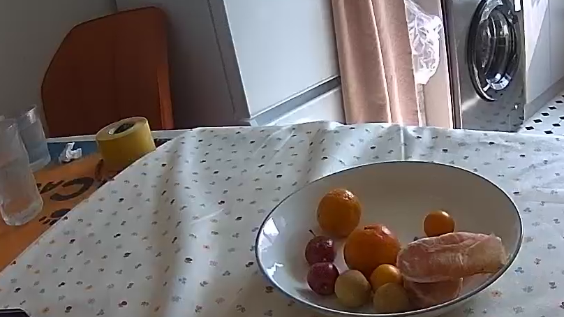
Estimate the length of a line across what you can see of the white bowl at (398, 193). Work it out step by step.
Actual span ≈ 20.3 cm
Opposite edges: (255, 242), (520, 242)
Span in the image = 520 - 255 = 265 px
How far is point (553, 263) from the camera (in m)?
0.377
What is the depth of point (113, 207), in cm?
58.9
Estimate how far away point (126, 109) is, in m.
1.272
